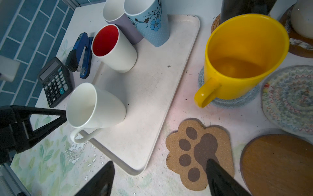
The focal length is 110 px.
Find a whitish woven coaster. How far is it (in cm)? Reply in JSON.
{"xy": [287, 98], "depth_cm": 18.1}
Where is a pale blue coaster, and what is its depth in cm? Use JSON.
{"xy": [234, 101], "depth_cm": 20.7}
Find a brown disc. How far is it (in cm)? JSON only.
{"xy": [279, 164], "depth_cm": 16.5}
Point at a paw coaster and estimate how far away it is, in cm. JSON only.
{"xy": [199, 149], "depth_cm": 21.1}
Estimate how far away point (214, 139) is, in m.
0.21
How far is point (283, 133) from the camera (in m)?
0.18
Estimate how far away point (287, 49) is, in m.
0.11
